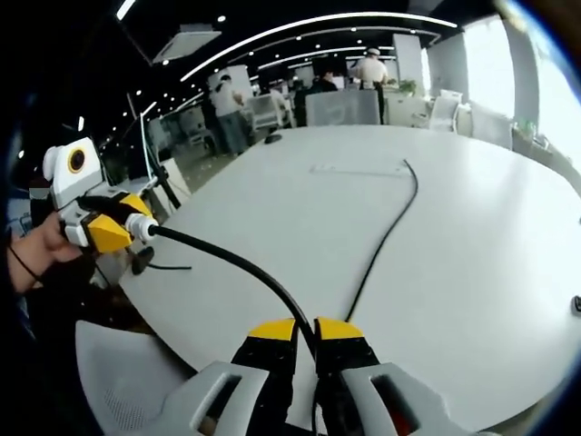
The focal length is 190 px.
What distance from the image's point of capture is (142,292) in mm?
334

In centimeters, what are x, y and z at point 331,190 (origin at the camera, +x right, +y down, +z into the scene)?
(8.2, -9.0, 48.1)

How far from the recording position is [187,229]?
488 mm

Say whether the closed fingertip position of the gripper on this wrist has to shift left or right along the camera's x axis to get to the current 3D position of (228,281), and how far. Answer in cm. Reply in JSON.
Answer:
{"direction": "left", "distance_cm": 13.5}

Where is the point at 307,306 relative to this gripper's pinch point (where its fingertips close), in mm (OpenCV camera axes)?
(7, 56, 139)

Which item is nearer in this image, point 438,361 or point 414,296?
point 438,361

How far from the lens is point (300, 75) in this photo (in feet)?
12.273

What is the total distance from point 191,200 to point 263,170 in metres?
0.298

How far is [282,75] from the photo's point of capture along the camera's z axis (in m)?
2.656

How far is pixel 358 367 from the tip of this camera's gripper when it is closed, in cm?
7.3

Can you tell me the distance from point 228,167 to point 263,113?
225.5 cm

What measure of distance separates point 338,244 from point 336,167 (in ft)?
1.050

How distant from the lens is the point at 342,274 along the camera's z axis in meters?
0.293

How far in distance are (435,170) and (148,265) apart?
885 millimetres

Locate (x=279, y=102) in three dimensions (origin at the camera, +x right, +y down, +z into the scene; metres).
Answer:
(-0.319, -1.920, 2.536)

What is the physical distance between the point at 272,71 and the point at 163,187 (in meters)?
3.173

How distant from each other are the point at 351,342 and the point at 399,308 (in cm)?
20.4

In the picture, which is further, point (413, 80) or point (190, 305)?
point (413, 80)

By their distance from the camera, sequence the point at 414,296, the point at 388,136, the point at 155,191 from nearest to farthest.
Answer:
the point at 414,296 < the point at 388,136 < the point at 155,191

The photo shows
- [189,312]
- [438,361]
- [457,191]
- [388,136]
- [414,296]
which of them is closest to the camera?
[438,361]

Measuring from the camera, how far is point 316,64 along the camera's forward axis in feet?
7.852

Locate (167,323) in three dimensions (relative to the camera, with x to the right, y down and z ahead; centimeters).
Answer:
(-25.2, 18.7, 26.7)

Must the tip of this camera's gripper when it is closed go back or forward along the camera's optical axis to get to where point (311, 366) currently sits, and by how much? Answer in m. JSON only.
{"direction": "forward", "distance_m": 0.070}

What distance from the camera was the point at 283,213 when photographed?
448 millimetres

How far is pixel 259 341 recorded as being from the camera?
0.240 ft

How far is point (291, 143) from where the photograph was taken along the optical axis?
865 mm

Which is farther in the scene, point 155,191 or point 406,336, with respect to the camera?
point 155,191
